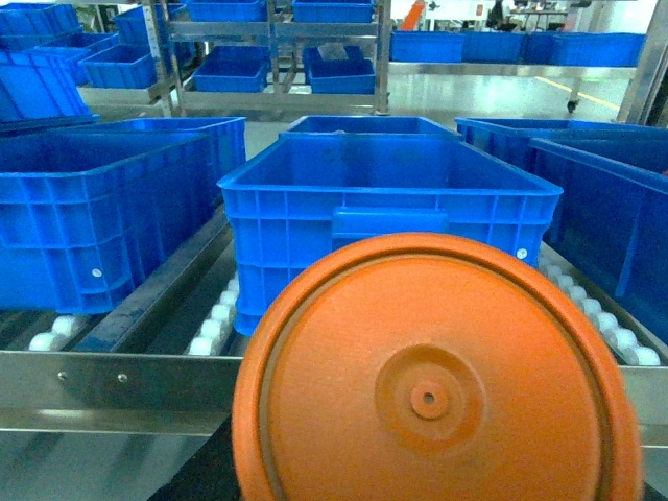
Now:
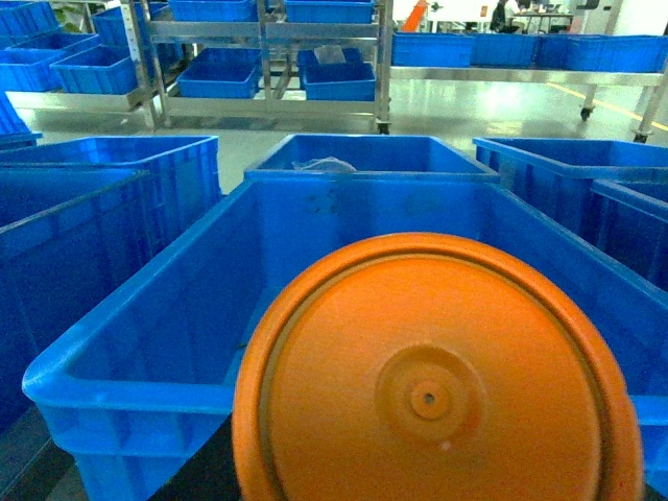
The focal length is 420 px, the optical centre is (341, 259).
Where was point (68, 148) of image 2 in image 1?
[124, 125]
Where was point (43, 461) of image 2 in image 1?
[176, 286]
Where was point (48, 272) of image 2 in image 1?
[162, 187]
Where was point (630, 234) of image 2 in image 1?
[552, 172]
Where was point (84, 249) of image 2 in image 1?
[177, 178]
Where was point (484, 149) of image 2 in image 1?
[463, 126]
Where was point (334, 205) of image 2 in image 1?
[344, 156]
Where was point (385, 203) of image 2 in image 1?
[380, 154]
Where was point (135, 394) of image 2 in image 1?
[268, 186]
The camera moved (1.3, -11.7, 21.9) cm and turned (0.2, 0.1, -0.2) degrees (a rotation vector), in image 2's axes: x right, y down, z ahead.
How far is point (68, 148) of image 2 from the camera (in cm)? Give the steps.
Match in image 1: (124, 125)
Lens distortion: small
With the camera's turn undone = (124, 125) rotated by (-0.2, -0.1, 0.2) degrees = (124, 126)
Shift in x = 124 - 68 = 56 px
Pixels from centre = 124 - 341 = -217 px
Depth = (focal length * move right - pixels from centre * move ahead) / shift = (420 * 1.3 - (-217) * 21.9) / 56 = (546 - (-4752.3)) / 56 = 5298.3 / 56 = 94.6 cm
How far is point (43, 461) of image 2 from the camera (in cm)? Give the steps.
Match in image 1: (176, 286)
Lens distortion: small
With the camera's turn undone = (176, 286) rotated by (-0.2, -0.1, 0.2) degrees = (175, 287)
Shift in y = 287 - 461 = -174 px
Pixels from centre = 287 - 259 = 28 px
Depth = (focal length * move down - pixels from centre * move ahead) / shift = (420 * (-11.7) - 28 * 21.9) / (-174) = (-4914 - 613.2) / (-174) = -5527.2 / (-174) = 31.8 cm
